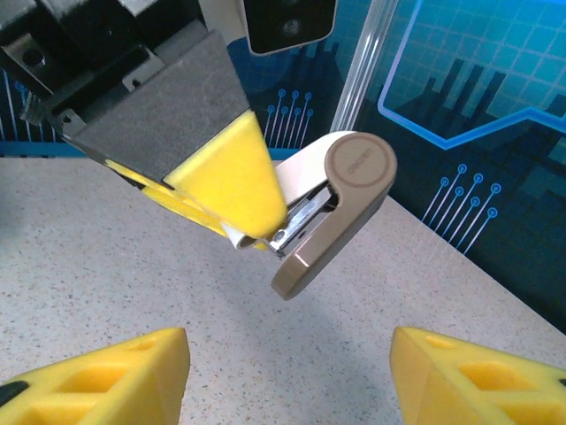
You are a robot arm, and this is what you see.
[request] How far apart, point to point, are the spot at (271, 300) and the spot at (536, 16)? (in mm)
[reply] 598
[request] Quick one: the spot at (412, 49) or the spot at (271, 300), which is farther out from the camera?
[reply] spot at (412, 49)
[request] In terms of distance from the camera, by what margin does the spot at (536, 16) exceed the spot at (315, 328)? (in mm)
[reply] 140
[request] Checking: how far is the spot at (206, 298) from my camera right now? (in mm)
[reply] 397
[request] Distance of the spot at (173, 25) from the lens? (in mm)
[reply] 120
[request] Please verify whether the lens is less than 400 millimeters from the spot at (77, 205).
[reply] no
